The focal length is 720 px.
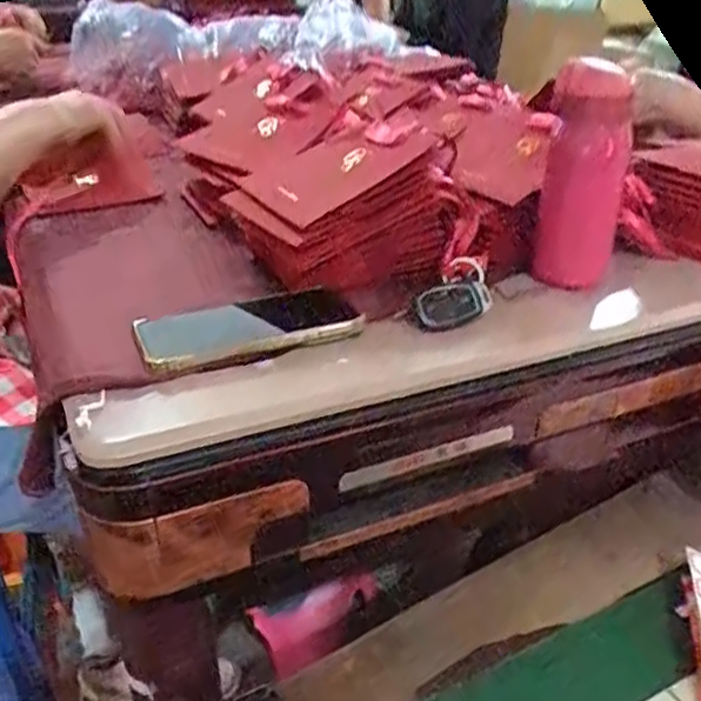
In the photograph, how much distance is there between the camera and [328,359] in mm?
506

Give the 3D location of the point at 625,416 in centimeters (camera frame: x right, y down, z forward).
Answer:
(23.1, 5.6, 60.5)

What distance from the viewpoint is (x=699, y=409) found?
0.660 metres

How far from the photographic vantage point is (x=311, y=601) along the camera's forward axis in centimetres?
106.3

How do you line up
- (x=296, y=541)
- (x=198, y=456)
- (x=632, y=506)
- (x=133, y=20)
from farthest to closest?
(x=133, y=20) > (x=632, y=506) > (x=296, y=541) > (x=198, y=456)

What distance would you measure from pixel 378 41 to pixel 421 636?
0.916m

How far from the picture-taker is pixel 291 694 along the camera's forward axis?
56.6 centimetres

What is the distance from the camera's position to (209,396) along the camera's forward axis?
18.37 inches

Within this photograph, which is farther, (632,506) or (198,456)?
(632,506)

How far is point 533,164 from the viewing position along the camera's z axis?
27.25 inches

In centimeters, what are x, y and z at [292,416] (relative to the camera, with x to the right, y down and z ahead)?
(-3.8, 4.4, 47.0)

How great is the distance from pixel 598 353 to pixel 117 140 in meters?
0.487

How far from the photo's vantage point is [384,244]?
59.9 centimetres

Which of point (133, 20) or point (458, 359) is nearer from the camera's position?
point (458, 359)

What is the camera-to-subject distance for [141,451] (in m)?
0.443

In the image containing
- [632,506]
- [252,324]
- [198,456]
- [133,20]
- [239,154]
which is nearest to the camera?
[198,456]

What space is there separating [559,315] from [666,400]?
14.2 cm

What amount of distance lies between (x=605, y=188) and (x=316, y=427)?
0.314m

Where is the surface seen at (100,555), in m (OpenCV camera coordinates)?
(-0.156, 0.128, 0.447)

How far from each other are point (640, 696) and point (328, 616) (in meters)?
0.578

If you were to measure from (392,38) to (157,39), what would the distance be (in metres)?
0.381

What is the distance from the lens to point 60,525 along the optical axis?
0.750 m
